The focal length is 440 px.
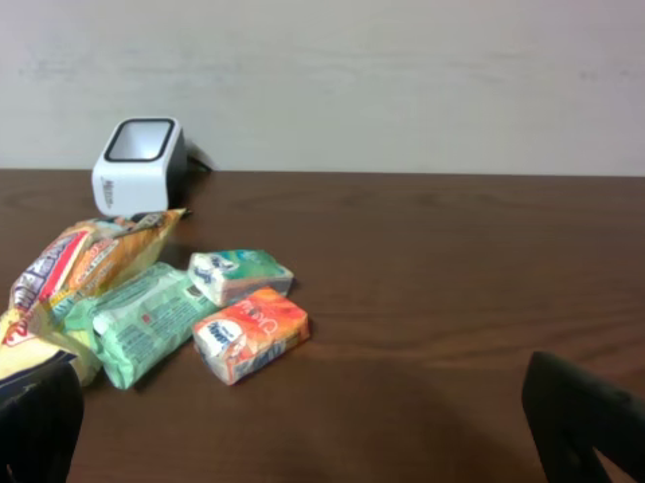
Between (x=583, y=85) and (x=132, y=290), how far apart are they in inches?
22.18

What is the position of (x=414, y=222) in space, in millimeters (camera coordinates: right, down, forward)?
(100, -22, 489)

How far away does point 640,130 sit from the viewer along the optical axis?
1.888ft

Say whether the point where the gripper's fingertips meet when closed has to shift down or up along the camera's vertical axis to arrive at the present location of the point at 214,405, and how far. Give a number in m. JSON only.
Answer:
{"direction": "down", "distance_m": 0.073}

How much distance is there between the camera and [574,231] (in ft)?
1.547

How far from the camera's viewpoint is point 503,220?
491 mm

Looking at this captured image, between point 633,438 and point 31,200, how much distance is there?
0.638m

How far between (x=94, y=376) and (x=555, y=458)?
0.296 meters

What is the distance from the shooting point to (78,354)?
0.833 ft

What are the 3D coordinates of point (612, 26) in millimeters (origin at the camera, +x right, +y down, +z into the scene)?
(330, -247, 517)

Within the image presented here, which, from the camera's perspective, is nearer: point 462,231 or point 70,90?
point 462,231

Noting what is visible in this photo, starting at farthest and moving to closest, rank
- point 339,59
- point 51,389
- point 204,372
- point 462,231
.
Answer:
point 339,59 → point 462,231 → point 204,372 → point 51,389

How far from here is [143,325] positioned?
296 mm

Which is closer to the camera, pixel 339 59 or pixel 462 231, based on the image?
pixel 462 231

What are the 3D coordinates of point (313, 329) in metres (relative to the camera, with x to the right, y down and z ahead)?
(-0.007, 0.069, 0.343)

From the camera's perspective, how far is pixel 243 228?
47.5cm

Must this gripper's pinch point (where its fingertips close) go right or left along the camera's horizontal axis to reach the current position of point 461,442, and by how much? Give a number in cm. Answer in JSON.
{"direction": "right", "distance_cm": 8.8}

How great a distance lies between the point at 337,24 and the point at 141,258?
367mm

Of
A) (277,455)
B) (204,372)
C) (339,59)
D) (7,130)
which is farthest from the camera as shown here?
(7,130)

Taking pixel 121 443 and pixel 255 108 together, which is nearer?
pixel 121 443

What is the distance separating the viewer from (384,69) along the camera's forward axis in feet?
1.791

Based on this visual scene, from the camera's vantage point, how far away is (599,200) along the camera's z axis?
20.95 inches

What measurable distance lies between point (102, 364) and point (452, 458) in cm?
23.0

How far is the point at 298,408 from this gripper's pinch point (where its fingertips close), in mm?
200

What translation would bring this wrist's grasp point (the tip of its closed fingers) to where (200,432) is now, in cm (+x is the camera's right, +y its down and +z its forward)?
(-6.8, 8.4, 16.9)

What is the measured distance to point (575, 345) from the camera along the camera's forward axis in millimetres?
331

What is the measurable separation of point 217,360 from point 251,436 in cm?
5.4
